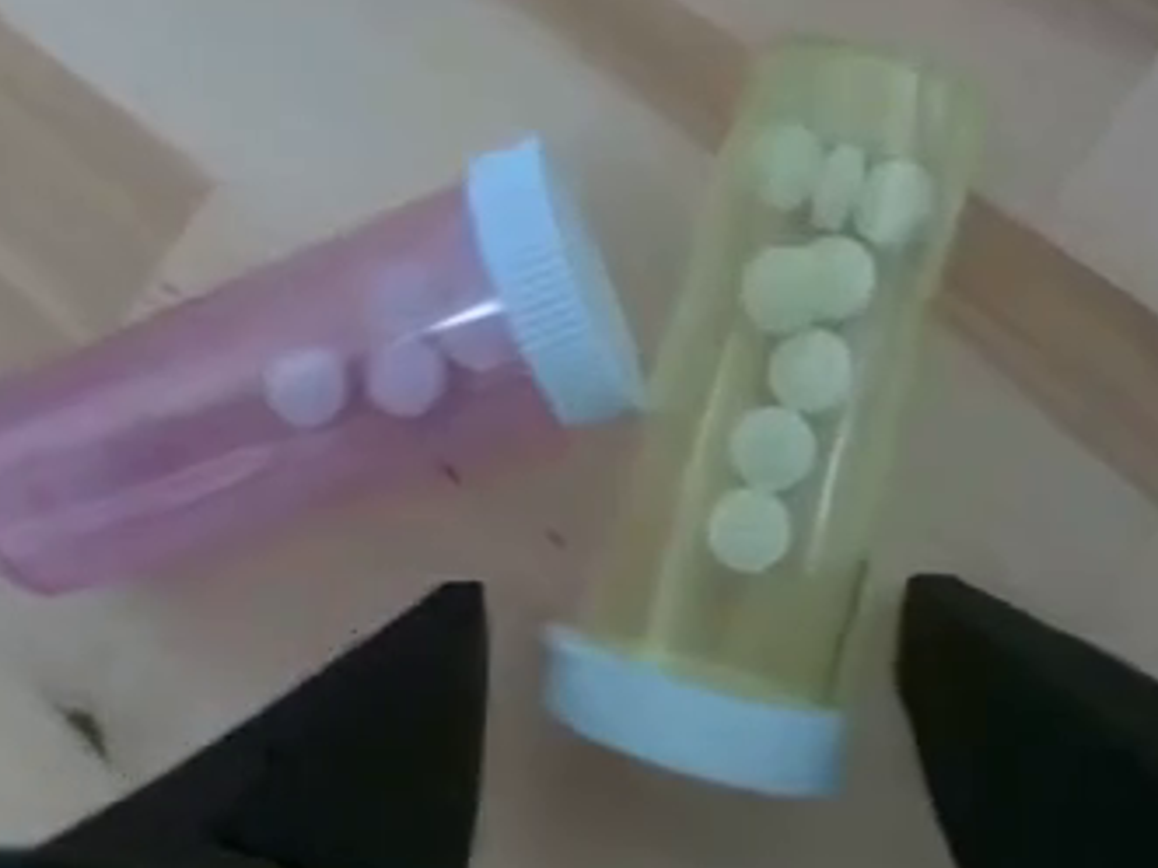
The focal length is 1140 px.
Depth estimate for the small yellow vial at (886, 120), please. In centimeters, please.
Roughly 10.5 centimeters from the viewpoint.
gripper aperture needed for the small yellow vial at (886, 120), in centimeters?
Looks like 2.3 centimeters.
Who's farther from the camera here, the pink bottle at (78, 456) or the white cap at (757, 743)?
That would be the pink bottle.
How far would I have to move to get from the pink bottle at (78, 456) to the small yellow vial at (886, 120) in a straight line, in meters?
Around 0.084 meters, point to point.
